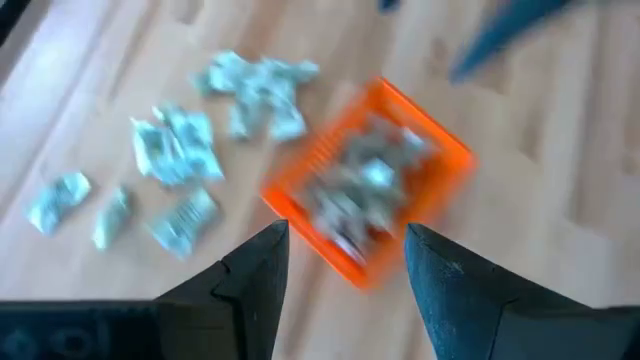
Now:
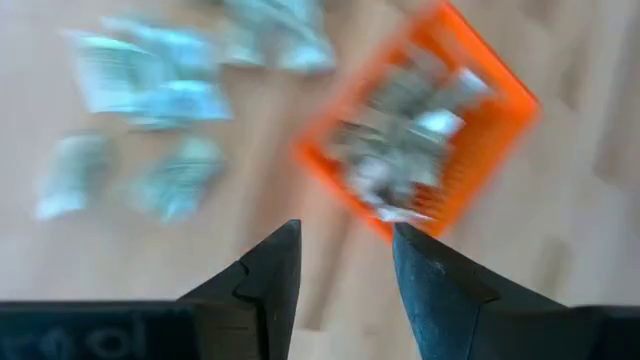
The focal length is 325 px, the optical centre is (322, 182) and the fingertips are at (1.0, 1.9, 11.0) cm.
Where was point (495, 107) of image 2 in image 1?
[436, 158]
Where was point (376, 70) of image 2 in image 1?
[336, 134]
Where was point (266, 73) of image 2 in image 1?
[257, 144]
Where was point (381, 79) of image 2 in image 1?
[341, 140]
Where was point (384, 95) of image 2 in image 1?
[343, 152]
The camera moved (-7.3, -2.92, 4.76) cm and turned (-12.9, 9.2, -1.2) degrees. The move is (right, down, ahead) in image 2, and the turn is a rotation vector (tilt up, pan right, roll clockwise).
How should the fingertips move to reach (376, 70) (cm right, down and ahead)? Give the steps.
In image 1: (336, 134)
Lens distortion: small
With the camera's turn undone = (336, 134) rotated by (12.9, -9.2, 1.2) degrees = (285, 54)
Shift in x = 285 - 376 = -91 px
Pixels from centre = 285 - 322 = -37 px
Depth = (focal length · move right - pixels from centre · move ahead) / shift = (325 · (-7.3) - (-37) · 4.76) / (-91) = (-2372.5 - (-176.12)) / (-91) = -2196.38 / (-91) = 24.1 cm
Right of the camera = (x - centre x) · depth / focal length = (376 - 322) · 24.1 / 325 = 4.0 cm
Down from the camera = (y - centre y) · depth / focal length = (70 - 182) · 24.1 / 325 = -8.3 cm
From the fingertips = (right, down, depth) - fingertips = (4.0, -8.3, 24.1) - (1.0, 1.9, 11.0) = (3.0, -10.2, 13.1) cm
Between the fingers? no
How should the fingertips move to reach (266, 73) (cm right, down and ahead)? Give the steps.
In image 1: (257, 144)
Lens distortion: small
With the camera's turn undone = (257, 144) rotated by (12.9, -9.2, 1.2) degrees = (197, 60)
Shift in x = 197 - 266 = -69 px
Pixels from centre = 197 - 322 = -125 px
Depth = (focal length · move right - pixels from centre · move ahead) / shift = (325 · (-7.3) - (-125) · 4.76) / (-69) = (-2372.5 - (-595)) / (-69) = -1777.5 / (-69) = 25.8 cm
Right of the camera = (x - centre x) · depth / focal length = (266 - 322) · 25.8 / 325 = -4.4 cm
Down from the camera = (y - centre y) · depth / focal length = (73 - 182) · 25.8 / 325 = -8.7 cm
From the fingertips = (right, down, depth) - fingertips = (-4.4, -8.7, 25.8) - (1.0, 1.9, 11.0) = (-5.4, -10.6, 14.8) cm
Between the fingers? no
